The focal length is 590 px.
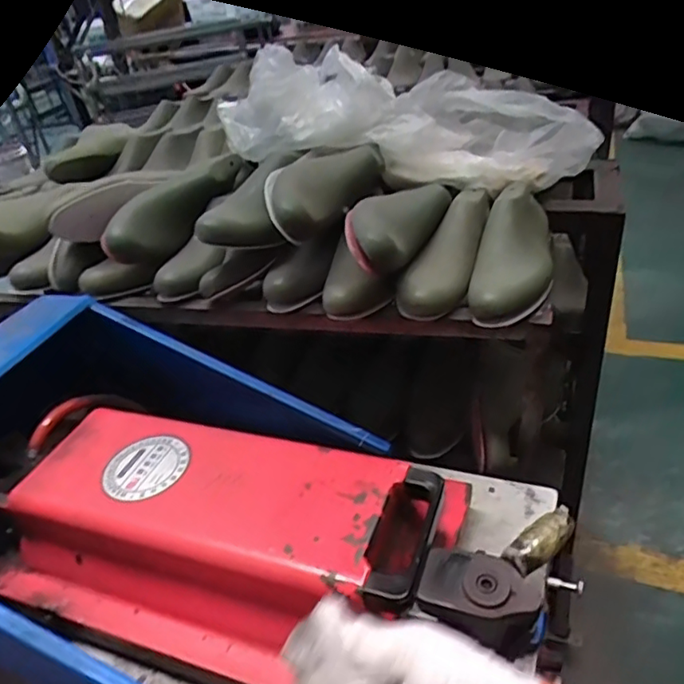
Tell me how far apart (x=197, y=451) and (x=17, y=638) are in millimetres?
239

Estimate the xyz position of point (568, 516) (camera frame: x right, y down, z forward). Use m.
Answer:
(0.239, 0.185, 0.620)

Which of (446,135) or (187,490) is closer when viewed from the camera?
(187,490)

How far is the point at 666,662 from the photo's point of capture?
1358 millimetres

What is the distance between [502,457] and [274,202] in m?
0.451

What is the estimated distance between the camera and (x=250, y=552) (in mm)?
556

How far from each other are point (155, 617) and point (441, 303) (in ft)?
1.561

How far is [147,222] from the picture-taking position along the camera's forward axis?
807 millimetres

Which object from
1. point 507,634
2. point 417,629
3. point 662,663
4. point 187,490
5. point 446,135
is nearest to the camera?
point 417,629

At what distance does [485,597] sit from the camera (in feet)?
1.807

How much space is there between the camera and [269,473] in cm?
63.2

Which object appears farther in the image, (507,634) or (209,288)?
(209,288)

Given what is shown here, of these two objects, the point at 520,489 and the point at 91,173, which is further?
the point at 91,173

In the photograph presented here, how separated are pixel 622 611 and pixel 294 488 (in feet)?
4.093

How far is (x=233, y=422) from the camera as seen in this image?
0.873 meters

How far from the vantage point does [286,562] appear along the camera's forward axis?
54.0cm

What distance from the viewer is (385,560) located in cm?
57.2

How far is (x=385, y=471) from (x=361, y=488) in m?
0.036

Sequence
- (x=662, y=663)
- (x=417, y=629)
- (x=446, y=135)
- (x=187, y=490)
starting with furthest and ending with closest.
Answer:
(x=662, y=663), (x=446, y=135), (x=187, y=490), (x=417, y=629)

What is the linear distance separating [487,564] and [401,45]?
65.62 inches

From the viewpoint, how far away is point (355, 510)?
57.8 cm

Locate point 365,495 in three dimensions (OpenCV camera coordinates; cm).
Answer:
(2.4, 15.4, 59.1)

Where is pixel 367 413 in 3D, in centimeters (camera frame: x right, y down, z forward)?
(4.4, 12.2, 100.3)
